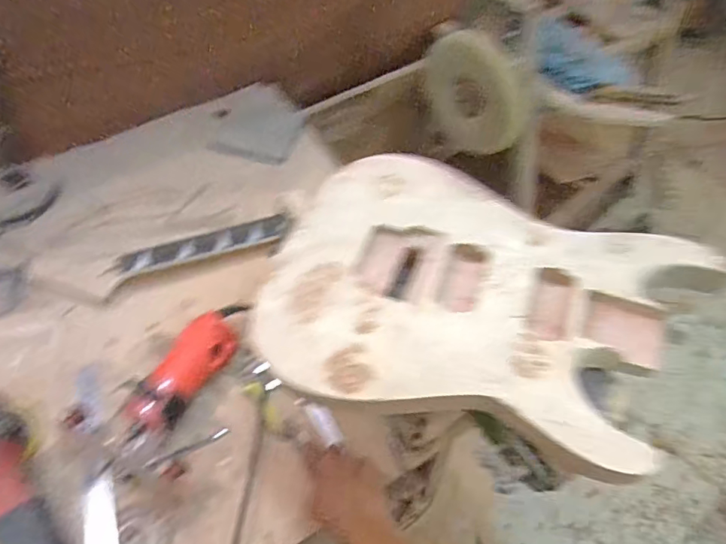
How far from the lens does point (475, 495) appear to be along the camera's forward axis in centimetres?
125.0

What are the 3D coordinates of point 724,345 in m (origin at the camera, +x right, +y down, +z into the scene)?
(1.131, 0.229, 1.538)

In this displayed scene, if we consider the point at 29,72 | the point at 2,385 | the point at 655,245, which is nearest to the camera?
the point at 655,245

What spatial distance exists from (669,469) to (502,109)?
1.00 meters

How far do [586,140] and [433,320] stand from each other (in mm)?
1423

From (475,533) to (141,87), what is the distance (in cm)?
124.3

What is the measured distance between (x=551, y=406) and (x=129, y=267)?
680 millimetres

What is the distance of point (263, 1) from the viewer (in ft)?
3.63

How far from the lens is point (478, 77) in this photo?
1129 millimetres

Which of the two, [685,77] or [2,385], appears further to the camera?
[685,77]

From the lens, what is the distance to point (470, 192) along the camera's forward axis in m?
0.57

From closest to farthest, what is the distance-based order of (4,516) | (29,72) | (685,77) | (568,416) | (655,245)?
(568,416)
(655,245)
(4,516)
(29,72)
(685,77)

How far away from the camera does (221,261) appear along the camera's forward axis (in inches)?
33.96

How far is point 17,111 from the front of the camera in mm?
965

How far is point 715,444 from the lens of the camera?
4.130ft

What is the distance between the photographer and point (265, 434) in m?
0.72

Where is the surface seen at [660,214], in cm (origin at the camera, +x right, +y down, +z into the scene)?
(110.0, -21.2, 184.0)

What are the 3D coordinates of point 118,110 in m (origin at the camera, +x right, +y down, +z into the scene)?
(-0.485, -0.322, 1.067)

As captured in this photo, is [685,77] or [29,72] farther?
[685,77]

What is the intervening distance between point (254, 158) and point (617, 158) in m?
1.20

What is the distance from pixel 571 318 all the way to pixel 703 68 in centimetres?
212.5

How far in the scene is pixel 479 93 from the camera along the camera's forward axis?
3.733 ft

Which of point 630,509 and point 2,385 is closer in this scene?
point 2,385
